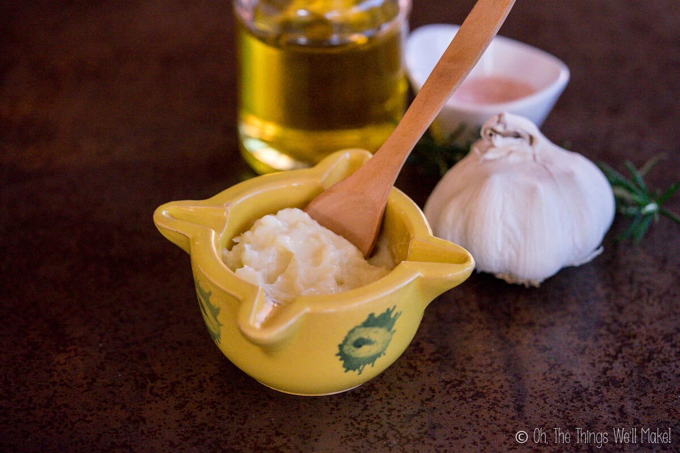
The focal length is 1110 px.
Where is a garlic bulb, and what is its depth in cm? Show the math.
Pixel: (521, 203)
Edge pixels: (438, 183), (610, 225)
Size in the image = √((610 - 438)² + (225 - 183)²) = 177 px
Real size ≈ 6.0 cm
Depth = focal length · real size / size in the image = 1110 · 6.0 / 177 = 37.6 cm
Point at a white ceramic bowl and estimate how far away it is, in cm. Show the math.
Pixel: (491, 65)
Edge pixels: (407, 70), (563, 89)
Size in the image = √((563 - 407)² + (89 - 70)²) = 157 px
Real size ≈ 6.3 cm
Depth = focal length · real size / size in the image = 1110 · 6.3 / 157 = 44.5 cm
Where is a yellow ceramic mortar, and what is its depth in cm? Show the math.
Pixel: (311, 321)
Edge pixels: (159, 229), (423, 310)
Size in the image = √((423 - 159)² + (310 - 229)²) = 276 px
Real size ≈ 7.9 cm
Depth = focal length · real size / size in the image = 1110 · 7.9 / 276 = 31.8 cm
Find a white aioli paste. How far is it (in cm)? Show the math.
Pixel: (298, 258)
Edge pixels: (225, 249), (388, 272)
Size in the image = √((388 - 225)² + (272 - 249)²) = 165 px
Real size ≈ 5.0 cm
Depth = focal length · real size / size in the image = 1110 · 5.0 / 165 = 33.6 cm
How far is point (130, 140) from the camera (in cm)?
45.0
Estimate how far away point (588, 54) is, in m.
0.530
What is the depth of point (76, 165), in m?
0.433
